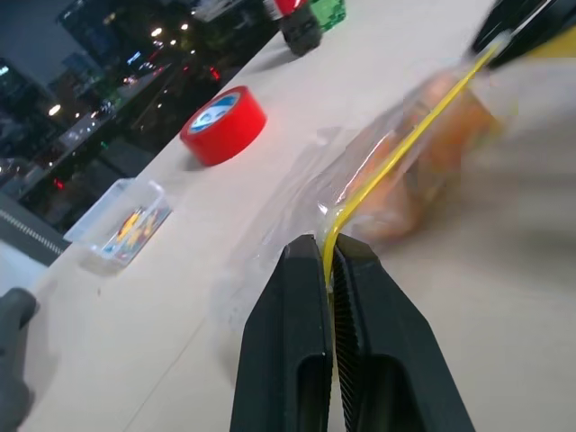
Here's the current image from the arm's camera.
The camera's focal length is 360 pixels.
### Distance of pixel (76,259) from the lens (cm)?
Close to 47.9 centimetres.

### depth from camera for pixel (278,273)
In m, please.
0.077 metres.

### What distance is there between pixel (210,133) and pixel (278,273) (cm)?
Approximately 37.7 centimetres.

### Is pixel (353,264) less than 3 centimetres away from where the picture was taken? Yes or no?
no

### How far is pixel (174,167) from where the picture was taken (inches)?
Approximately 20.7 inches.

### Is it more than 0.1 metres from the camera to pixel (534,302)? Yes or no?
yes

